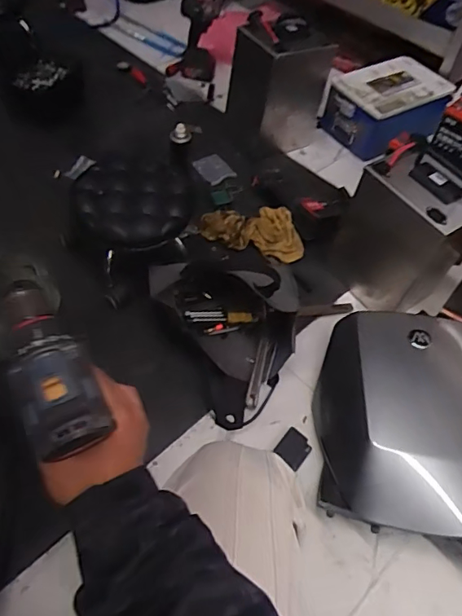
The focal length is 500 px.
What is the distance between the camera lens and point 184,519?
417 mm

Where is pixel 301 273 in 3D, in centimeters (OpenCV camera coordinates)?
(17.4, -8.6, 123.8)

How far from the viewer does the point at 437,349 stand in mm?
1003

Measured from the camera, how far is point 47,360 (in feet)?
1.185

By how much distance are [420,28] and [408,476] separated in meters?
1.394

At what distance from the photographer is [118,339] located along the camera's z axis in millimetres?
1107

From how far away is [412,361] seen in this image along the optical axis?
40.10 inches

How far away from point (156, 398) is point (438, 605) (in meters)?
0.630

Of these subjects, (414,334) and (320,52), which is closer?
(414,334)

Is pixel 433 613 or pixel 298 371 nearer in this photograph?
pixel 433 613

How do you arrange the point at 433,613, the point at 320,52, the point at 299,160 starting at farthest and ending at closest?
the point at 299,160 → the point at 320,52 → the point at 433,613

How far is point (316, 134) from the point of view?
1.583 m

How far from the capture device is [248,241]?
50.42 inches

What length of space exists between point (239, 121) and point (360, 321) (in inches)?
33.08

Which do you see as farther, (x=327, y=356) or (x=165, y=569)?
(x=327, y=356)

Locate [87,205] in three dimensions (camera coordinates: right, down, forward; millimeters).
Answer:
(-304, -217, 1057)

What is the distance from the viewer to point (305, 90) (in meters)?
1.466

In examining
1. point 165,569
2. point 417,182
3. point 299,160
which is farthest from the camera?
point 299,160

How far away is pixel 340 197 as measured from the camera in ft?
4.635

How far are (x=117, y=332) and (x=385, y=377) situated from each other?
0.584m

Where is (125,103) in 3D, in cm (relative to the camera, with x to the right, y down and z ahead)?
(-33.7, -65.8, 159.1)

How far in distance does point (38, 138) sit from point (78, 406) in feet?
4.757

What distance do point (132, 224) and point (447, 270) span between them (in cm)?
76.1
